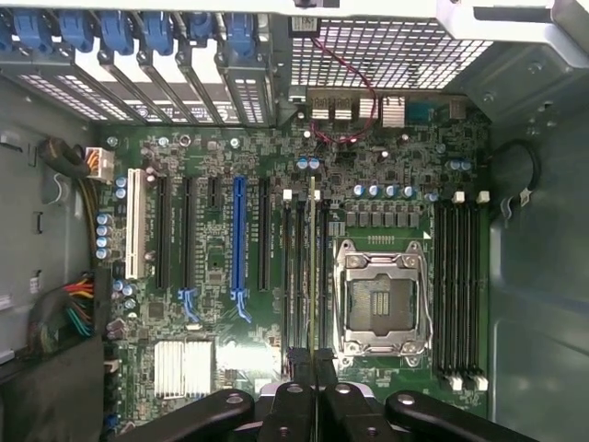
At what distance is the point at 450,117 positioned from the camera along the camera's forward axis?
10.98 inches

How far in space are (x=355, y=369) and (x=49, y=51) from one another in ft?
0.963

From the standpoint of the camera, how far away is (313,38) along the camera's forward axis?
0.181 meters

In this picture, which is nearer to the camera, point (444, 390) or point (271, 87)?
point (271, 87)

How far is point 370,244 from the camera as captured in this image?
29.6 centimetres

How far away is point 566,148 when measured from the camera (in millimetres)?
218

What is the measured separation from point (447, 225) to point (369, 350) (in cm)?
12.1

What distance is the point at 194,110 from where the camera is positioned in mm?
259

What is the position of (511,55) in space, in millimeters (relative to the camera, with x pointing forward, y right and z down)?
(193, 117, -91)

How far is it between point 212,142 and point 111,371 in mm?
199

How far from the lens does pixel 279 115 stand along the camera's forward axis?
29.5 cm

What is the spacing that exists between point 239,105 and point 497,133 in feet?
0.674

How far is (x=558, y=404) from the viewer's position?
224mm

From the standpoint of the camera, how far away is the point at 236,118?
10.80 inches

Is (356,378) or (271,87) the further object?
(356,378)

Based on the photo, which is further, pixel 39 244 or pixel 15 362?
pixel 39 244

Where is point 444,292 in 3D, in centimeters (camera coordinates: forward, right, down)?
(29.6, 12.4, 5.5)

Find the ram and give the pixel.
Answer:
(313,267)
